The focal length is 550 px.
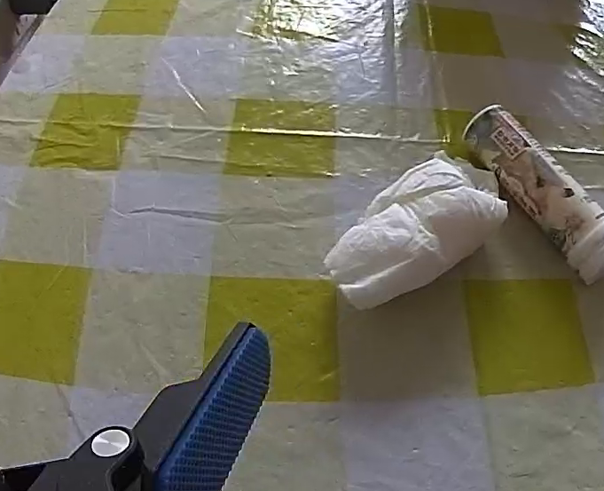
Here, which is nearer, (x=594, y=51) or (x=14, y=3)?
(x=594, y=51)

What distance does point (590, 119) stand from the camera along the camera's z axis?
0.30m

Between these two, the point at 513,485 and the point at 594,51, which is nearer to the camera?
the point at 513,485

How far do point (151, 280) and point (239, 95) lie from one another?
123 millimetres

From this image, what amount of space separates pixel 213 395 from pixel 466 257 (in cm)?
17.9

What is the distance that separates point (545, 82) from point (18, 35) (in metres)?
0.64

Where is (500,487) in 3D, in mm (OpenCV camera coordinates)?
(73, 99, 194)

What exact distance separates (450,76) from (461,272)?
14.0 cm

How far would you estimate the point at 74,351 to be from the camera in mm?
224

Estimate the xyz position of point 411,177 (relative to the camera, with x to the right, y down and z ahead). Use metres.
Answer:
(0.048, -0.030, 0.239)

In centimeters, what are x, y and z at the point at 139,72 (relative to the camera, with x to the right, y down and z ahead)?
(-10.4, -10.1, 31.5)

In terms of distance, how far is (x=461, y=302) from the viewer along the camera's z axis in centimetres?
23.9

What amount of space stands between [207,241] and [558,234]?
0.17 metres

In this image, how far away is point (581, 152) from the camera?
28.9 cm

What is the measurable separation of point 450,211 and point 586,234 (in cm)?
6.8

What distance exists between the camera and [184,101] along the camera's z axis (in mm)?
302

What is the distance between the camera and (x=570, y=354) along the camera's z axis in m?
0.22

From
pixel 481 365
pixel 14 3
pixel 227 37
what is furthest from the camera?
pixel 14 3

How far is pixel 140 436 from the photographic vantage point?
92 mm

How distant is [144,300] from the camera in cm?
23.8

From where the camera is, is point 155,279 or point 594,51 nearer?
point 155,279

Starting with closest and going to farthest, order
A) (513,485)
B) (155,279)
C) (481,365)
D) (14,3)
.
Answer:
(513,485), (481,365), (155,279), (14,3)

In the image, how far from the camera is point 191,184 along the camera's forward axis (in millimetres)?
271
